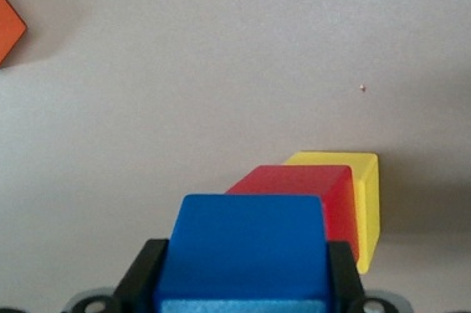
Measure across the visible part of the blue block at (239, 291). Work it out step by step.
True span ≈ 4.6 cm
Edge pixels: (154, 291), (329, 291)
Span in the image = 329 − 154 = 175 px
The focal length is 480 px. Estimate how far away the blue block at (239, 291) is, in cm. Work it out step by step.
Distance from the camera = focal length × true span / span in the image = 480 × 4.6 / 175 = 12.6 cm
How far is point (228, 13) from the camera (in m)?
0.293
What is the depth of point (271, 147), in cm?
29.6
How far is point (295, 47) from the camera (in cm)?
28.3
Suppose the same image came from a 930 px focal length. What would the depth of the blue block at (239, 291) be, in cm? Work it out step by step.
Distance from the camera = focal length × true span / span in the image = 930 × 4.6 / 175 = 24.4 cm
